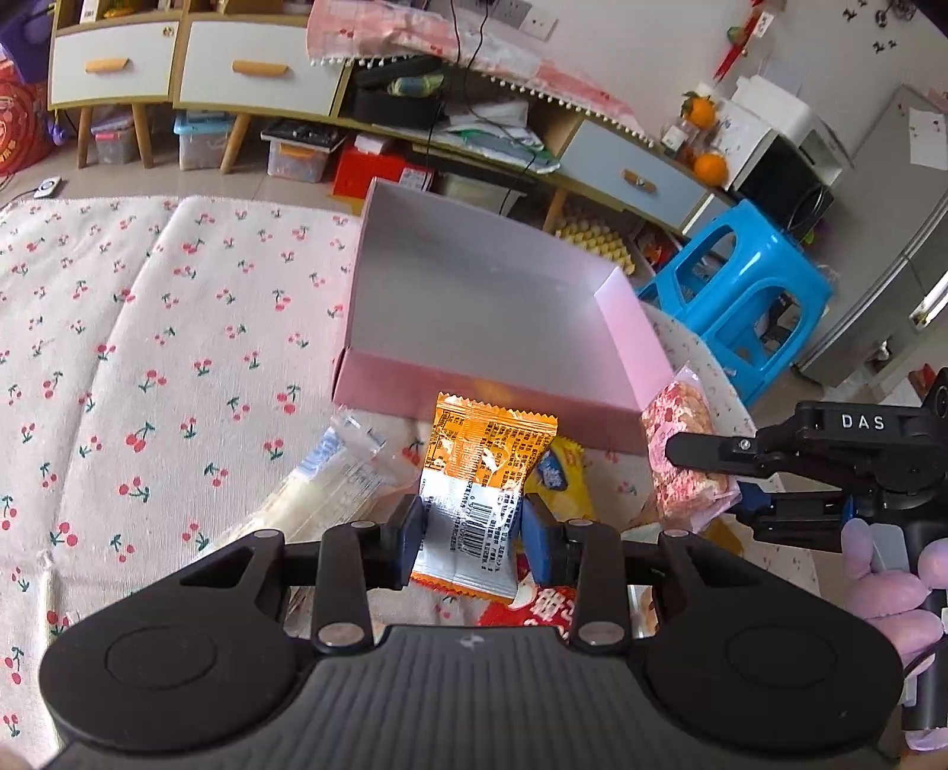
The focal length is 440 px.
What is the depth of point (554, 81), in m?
0.798
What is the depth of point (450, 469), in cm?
13.4
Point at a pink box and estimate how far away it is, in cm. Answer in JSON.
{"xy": [468, 303], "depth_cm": 34.2}
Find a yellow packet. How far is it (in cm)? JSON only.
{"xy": [481, 448], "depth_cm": 13.2}
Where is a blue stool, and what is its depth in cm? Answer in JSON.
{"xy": [726, 308], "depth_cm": 86.9}
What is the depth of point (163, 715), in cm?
3.4
